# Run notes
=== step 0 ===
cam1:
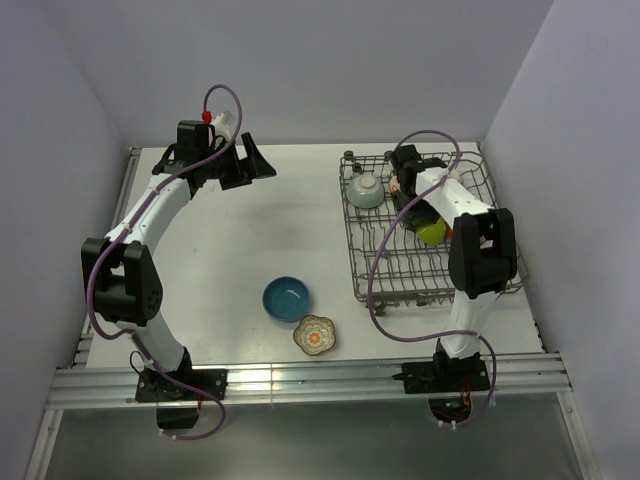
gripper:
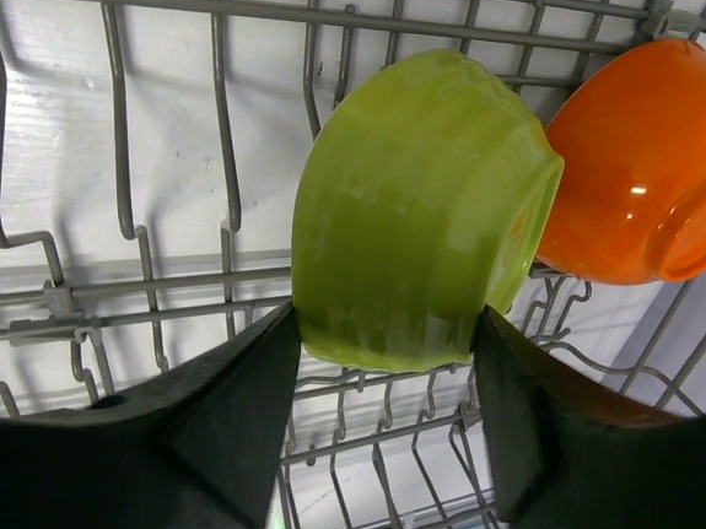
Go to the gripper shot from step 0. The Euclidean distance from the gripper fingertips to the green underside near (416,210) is 4.4 cm.
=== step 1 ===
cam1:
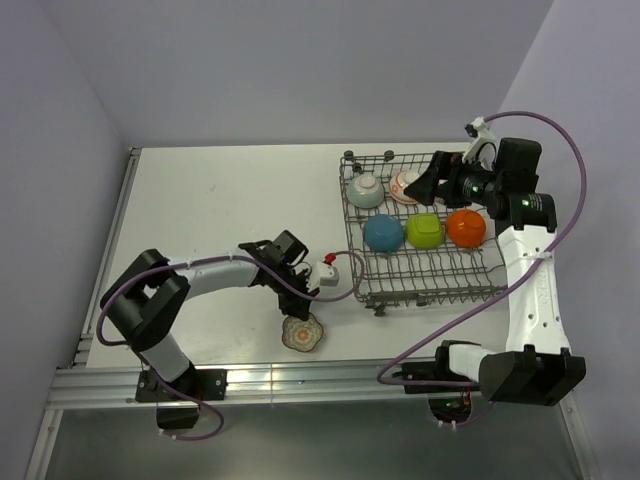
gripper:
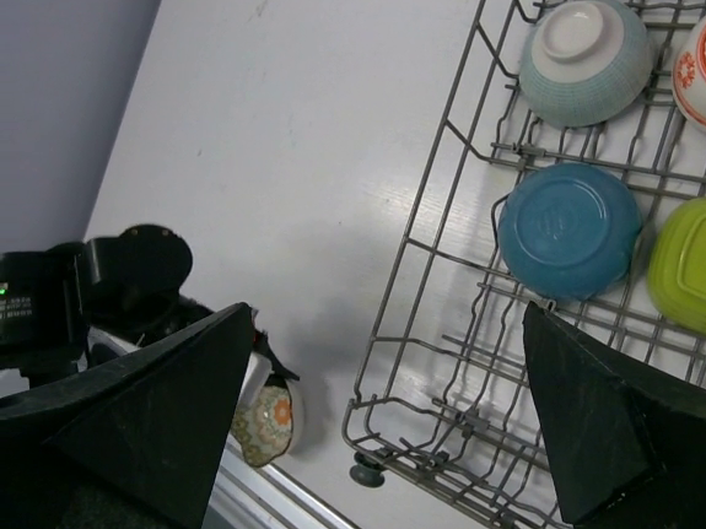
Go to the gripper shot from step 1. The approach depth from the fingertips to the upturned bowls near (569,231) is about 16.8 cm.
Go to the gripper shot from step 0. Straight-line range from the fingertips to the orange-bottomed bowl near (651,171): 11.4 cm.
